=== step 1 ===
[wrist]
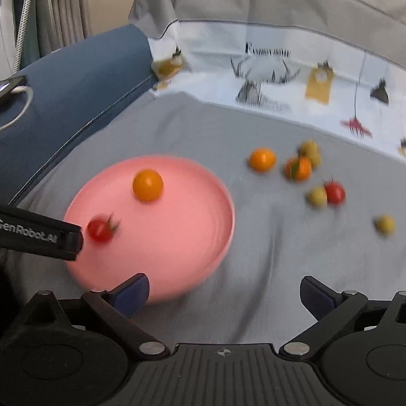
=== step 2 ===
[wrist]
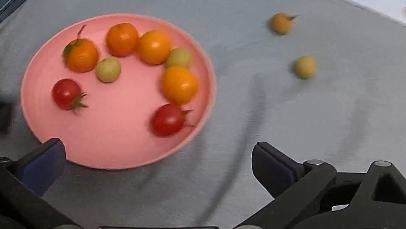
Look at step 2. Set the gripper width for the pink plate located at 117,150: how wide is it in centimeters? 19.7 cm.
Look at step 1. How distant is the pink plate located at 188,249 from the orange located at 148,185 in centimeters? 9.3 cm.
